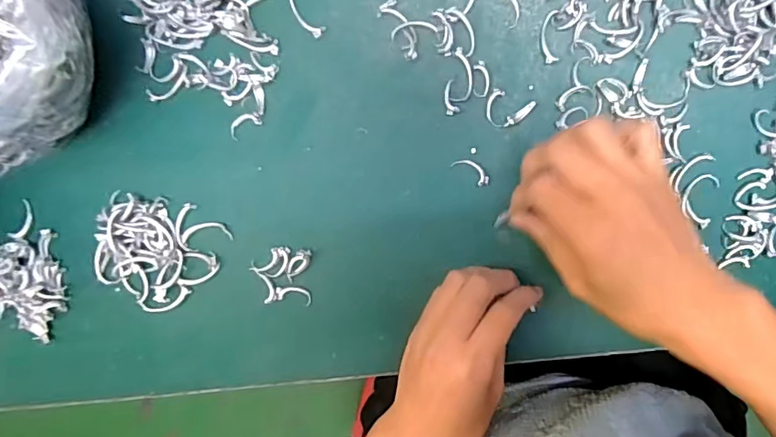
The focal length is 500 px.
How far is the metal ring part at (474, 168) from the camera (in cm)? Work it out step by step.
Edges: (456, 161), (488, 185)
Physical span: about 2.5 cm
Span in the image = sqrt((488 - 456)^2 + (185 - 161)^2) = 40 px
Depth = focal length * physical span / span in the image = 500 * 2.5 / 40 = 31.2 cm
